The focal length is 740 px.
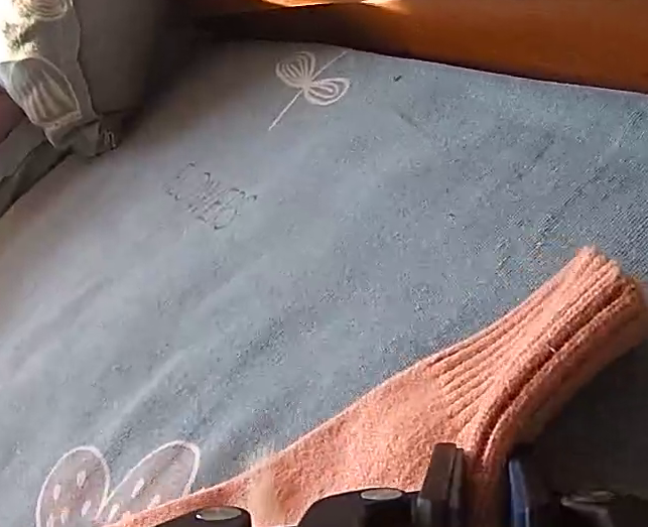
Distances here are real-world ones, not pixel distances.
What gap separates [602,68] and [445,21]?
110mm

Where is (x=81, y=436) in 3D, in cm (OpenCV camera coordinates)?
(-11.9, 8.0, 34.3)

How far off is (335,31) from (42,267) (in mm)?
280

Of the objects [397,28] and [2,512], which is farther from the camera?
[397,28]

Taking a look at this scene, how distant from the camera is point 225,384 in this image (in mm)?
299

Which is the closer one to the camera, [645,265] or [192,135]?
[645,265]

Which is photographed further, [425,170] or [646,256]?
[425,170]

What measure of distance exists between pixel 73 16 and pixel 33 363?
0.344 m

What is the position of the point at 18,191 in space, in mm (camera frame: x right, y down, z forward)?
(-346, -80, 795)

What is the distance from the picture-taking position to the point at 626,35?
0.922ft

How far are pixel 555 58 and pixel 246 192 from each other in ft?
0.619

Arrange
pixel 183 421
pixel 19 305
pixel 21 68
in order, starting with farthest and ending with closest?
pixel 21 68 → pixel 19 305 → pixel 183 421

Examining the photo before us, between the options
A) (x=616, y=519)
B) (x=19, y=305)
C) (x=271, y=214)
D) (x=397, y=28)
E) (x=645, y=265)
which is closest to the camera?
(x=616, y=519)

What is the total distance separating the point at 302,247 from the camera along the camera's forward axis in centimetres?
34.4

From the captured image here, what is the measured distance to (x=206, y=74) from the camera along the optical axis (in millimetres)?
680

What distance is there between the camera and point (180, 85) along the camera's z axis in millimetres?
705

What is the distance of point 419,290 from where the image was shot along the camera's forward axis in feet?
0.887

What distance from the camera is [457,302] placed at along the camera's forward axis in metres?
0.253

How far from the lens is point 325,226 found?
34.6 centimetres

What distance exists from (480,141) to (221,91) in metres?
0.333

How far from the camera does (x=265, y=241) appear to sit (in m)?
0.370

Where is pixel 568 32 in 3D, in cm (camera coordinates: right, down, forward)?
(10.5, -10.4, 31.0)

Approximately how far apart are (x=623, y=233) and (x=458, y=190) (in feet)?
0.284
